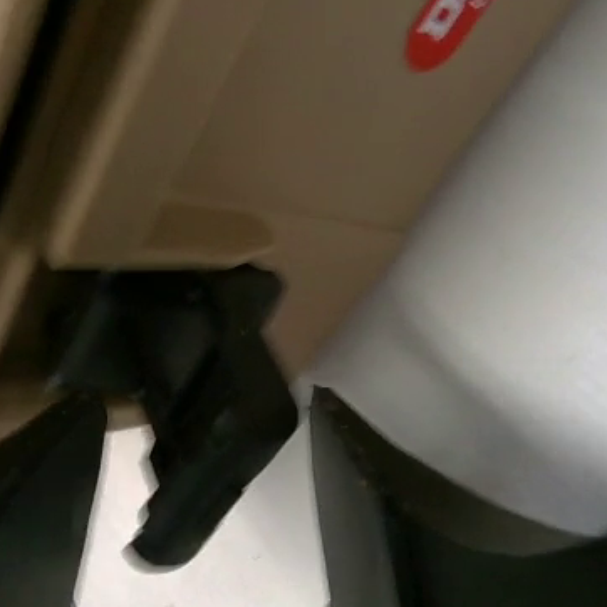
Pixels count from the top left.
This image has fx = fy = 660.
How far away from the viewer does the black side latch at (210, 418) sit?
Options: 23.1 centimeters | 15.1 centimeters
15.1 centimeters
